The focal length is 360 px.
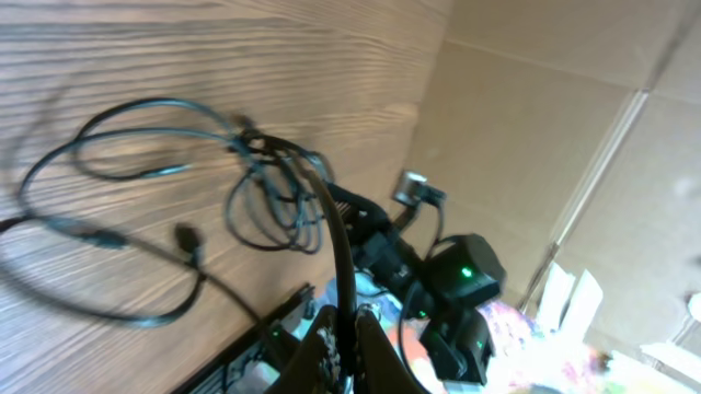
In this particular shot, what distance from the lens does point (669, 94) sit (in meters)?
0.713

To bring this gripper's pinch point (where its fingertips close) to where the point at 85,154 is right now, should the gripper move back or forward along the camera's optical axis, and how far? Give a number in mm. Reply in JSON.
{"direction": "forward", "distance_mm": 171}

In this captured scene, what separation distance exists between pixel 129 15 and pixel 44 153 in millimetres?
114

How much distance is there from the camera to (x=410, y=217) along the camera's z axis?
42.4 cm

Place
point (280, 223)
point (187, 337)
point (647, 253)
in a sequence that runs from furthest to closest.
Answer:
point (647, 253) → point (280, 223) → point (187, 337)

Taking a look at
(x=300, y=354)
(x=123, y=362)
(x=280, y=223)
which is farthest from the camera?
(x=280, y=223)

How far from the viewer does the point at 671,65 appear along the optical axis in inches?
27.60

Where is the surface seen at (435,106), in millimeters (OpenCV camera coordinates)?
(221, -241, 940)

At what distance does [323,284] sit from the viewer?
2.736ft

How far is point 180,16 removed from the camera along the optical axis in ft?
0.938

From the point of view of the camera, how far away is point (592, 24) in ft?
2.437

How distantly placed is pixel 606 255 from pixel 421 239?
0.458 meters

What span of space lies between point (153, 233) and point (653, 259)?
995 mm

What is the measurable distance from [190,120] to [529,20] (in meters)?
0.789

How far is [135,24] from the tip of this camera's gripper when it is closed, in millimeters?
279

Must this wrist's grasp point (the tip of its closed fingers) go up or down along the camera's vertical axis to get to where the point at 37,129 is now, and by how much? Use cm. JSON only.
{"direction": "up", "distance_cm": 7.9}

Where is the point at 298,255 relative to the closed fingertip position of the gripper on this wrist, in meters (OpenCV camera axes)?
(-0.098, 0.073, 0.565)

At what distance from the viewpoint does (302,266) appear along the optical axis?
0.696 meters

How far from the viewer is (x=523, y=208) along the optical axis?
2.970ft

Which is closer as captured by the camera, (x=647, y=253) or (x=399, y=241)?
(x=399, y=241)

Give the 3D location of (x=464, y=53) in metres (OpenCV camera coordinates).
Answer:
(0.279, -0.357, 0.872)

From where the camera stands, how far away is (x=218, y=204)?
16.34 inches

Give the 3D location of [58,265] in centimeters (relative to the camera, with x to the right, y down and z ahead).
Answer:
(-23.4, 5.4, 28.1)

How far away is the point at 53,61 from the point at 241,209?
0.848 feet

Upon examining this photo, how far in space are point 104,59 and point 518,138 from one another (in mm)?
851

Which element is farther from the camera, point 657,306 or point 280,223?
point 657,306

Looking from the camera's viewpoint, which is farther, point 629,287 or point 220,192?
point 629,287
